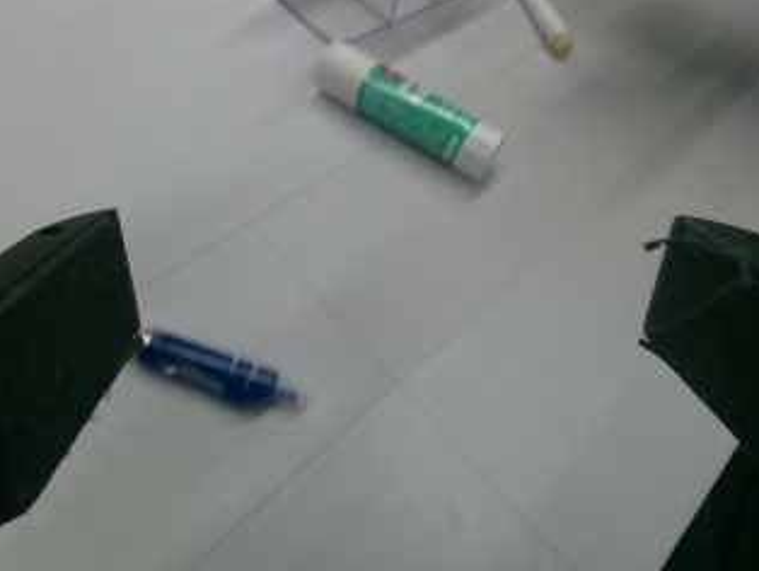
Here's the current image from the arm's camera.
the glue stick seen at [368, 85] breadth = 0.023 meters
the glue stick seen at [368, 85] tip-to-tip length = 0.095 meters
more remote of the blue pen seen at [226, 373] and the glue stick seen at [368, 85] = The glue stick
